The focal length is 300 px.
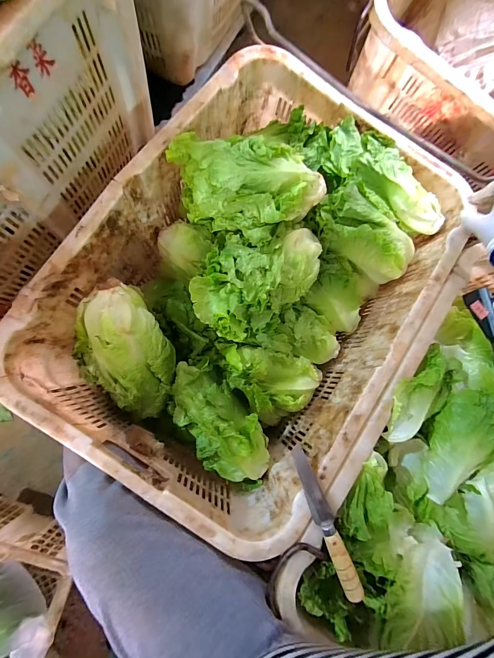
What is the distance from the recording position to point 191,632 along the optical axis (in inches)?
13.25

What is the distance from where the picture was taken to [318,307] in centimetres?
57.4

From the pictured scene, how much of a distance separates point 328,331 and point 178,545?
419mm

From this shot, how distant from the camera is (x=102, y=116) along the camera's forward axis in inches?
18.61

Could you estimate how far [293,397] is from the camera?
565mm

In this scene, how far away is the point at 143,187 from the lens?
0.477 metres

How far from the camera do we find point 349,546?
0.425 m

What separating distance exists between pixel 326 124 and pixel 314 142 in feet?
0.123

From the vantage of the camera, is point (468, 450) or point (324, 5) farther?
point (324, 5)

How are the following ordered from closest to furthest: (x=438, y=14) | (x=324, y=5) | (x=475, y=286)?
(x=475, y=286) < (x=438, y=14) < (x=324, y=5)

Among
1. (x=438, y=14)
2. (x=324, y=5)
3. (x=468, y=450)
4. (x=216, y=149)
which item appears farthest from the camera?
(x=324, y=5)

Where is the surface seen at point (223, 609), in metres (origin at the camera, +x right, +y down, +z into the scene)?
(-0.028, 0.333, 0.359)

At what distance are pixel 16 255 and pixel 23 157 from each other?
15.2 cm

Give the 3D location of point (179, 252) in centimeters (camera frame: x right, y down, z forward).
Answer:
(-12.4, -14.1, 55.6)

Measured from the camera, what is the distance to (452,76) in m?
0.545

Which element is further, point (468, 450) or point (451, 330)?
point (451, 330)

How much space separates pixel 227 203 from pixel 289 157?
4.35 inches

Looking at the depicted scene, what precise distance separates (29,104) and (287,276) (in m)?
0.386

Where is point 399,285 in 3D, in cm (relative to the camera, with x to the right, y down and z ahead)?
(28.4, -8.1, 56.5)

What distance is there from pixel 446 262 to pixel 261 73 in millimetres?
440

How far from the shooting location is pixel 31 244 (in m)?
0.487

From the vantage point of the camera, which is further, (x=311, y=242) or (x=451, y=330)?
(x=451, y=330)

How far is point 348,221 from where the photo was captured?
0.494 m
